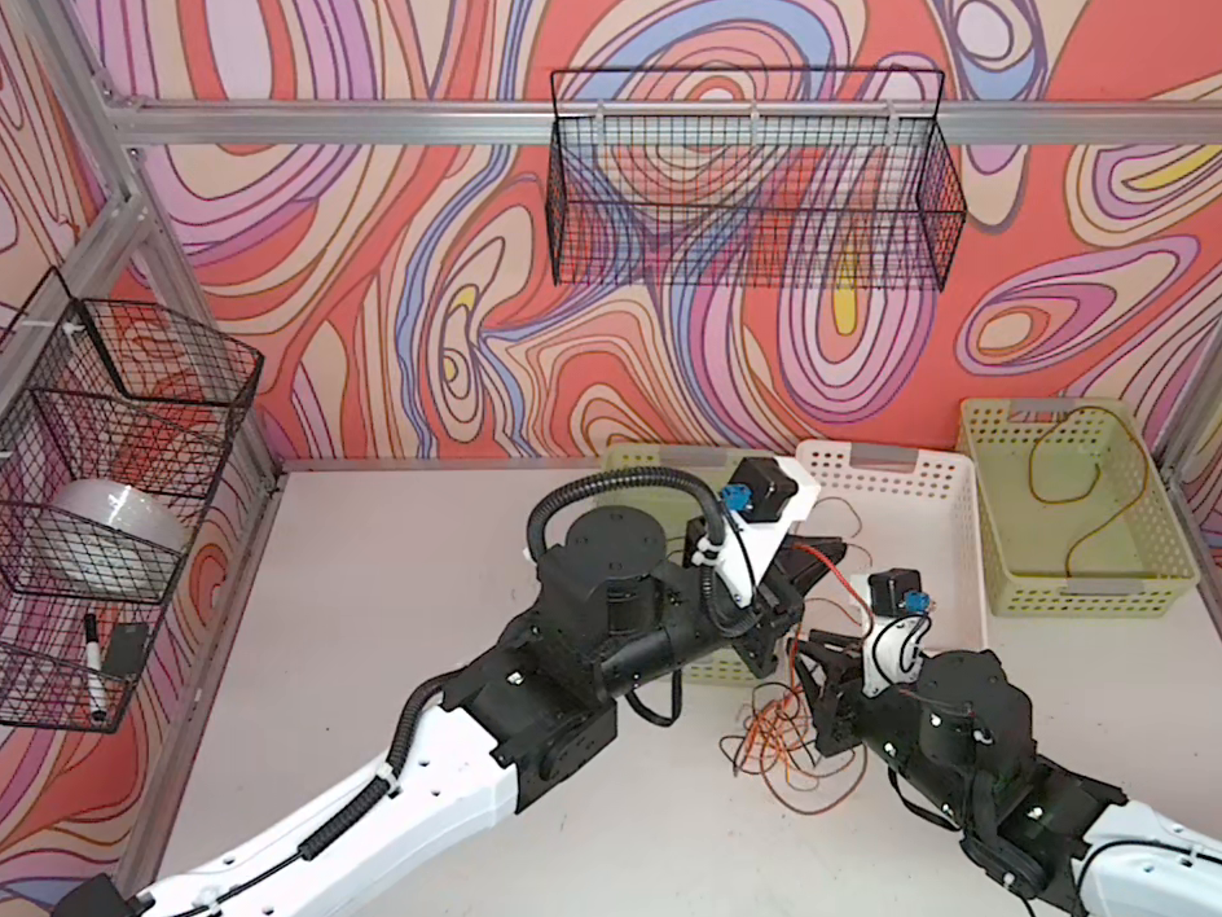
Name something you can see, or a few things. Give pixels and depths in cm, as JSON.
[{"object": "white bowl in wire basket", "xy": [100, 529], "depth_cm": 70.7}]
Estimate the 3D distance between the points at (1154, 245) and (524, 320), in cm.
72.3
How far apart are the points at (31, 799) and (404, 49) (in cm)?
75.5
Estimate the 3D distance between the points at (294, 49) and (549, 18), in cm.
24.3
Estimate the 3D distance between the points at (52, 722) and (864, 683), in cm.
59.5
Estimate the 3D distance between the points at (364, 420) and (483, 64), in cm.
48.4
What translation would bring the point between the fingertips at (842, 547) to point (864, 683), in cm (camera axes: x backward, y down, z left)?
-3.4, 10.0, -2.2
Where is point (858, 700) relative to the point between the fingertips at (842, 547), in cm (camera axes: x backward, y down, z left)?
-4.0, 11.4, -1.9
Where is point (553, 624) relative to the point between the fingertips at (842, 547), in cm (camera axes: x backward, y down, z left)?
12.0, 4.6, 18.8
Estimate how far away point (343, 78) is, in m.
0.909
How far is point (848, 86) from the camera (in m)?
0.933
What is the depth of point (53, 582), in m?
0.757
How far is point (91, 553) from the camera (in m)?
0.728
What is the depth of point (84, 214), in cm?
90.4
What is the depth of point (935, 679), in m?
0.620
